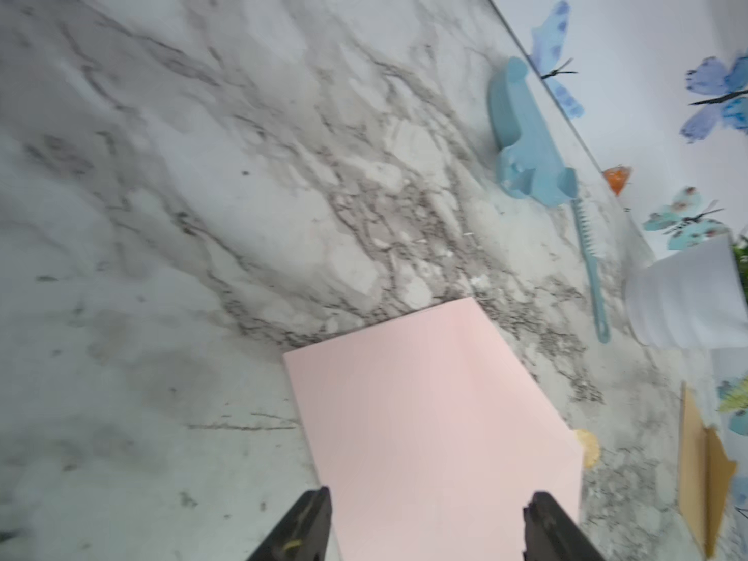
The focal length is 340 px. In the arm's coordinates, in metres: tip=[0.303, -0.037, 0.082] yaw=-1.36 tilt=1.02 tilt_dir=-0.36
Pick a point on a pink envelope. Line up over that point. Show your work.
Pink envelope: at (433, 448)
Where the gripper would land: (313, 482)
Error right in the image ~ 0.069 m
Error up in the image ~ 0.012 m
Image right, in the arm's axes = (cos(yaw), sin(yaw)) = (cos(-1.36), sin(-1.36)) = (0.209, -0.978)
Image up, in the arm's axes = (-sin(yaw), cos(yaw)) = (0.978, 0.209)
Move = error right * image right + error up * image up = 0.069 * (0.209, -0.978) + 0.012 * (0.978, 0.209) = (0.026, -0.065) m
New position = tip + move = (0.303, -0.037) + (0.026, -0.065) = (0.329, -0.102) m
Length of the move = sqrt(0.026**2 + (-0.065)**2) = 0.070 m
Already lined up (within 0.02 m)? 0.070 >= 0.02, so no
